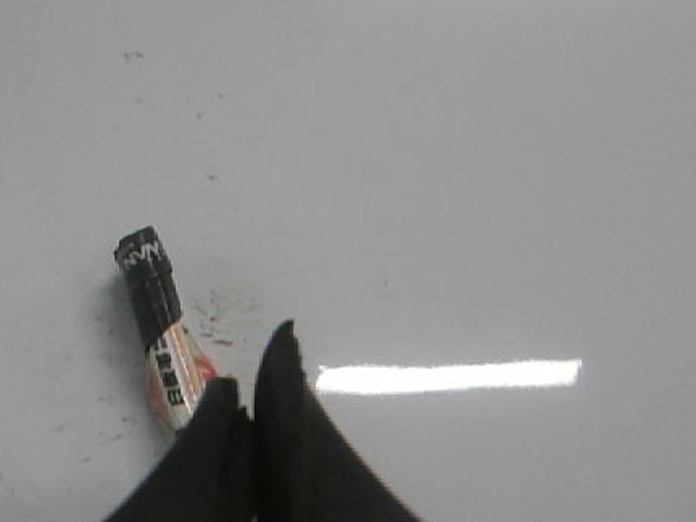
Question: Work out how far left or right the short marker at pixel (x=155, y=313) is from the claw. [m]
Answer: left: 0.039 meters

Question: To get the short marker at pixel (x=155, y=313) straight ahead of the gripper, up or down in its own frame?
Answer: down

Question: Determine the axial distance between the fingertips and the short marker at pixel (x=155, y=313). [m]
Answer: about 0.190 meters

